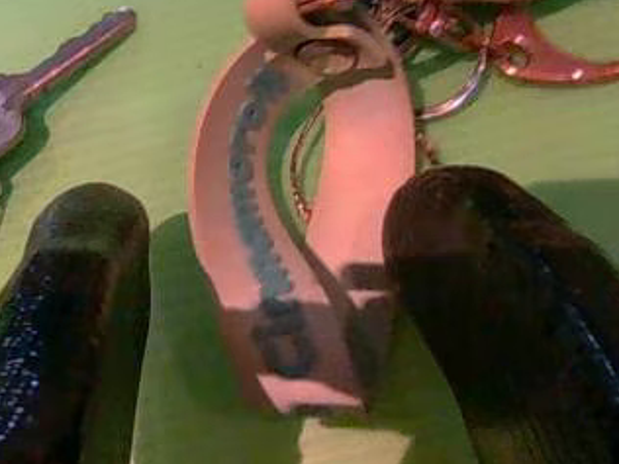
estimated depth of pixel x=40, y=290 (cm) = 7.3
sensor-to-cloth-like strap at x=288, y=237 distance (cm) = 11.9
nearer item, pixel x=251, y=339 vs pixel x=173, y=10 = pixel x=251, y=339
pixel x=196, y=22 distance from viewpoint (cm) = 13.7
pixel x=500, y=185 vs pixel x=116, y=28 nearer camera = pixel x=500, y=185
